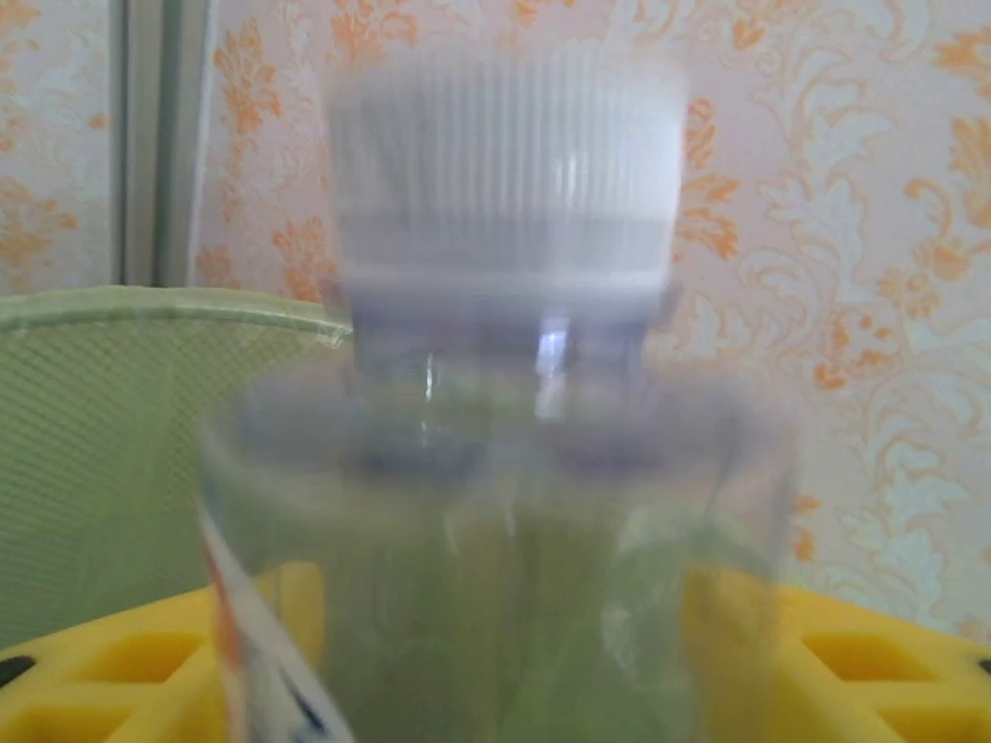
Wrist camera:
Please report the left/right offset of the blurred bottle at [496, 465] from the gripper. Give it in metres. Return JSON. Count right as positive.

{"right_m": -0.002}

Which direction along each gripper axis, and how far, to get the fingertips on the bin at [155, 316] in metres? Return JSON. Count right and up and forward as positive.

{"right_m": -0.091, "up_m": 0.015, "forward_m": 0.079}

How far does the hand have to reach forward to get level with the blurred bottle at [496, 465] in metres? Return JSON.

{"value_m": 0.078}

